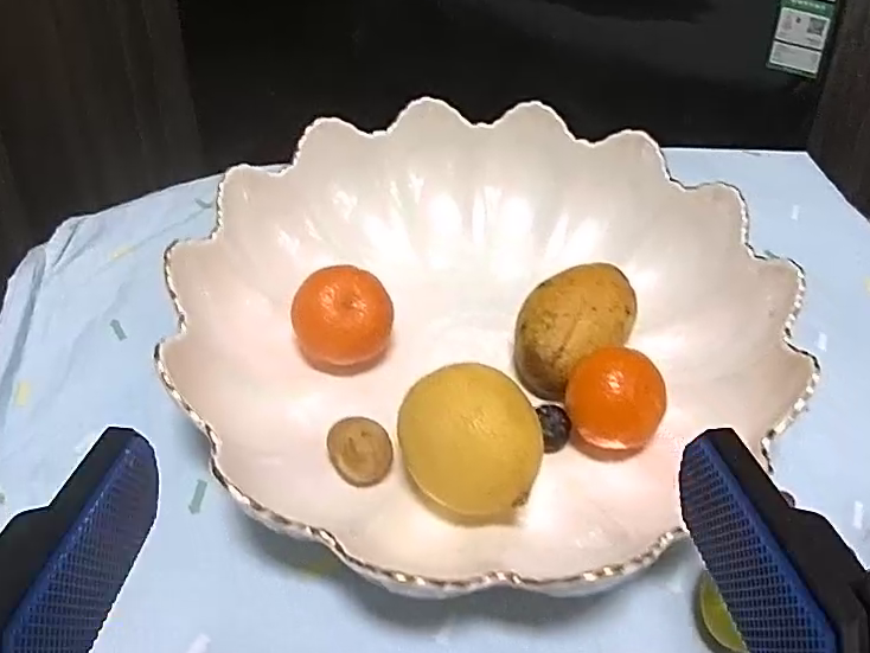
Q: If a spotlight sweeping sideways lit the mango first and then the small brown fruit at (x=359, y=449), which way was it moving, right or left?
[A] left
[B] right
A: A
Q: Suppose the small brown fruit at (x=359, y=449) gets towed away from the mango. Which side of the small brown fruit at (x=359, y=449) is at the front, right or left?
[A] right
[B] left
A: B
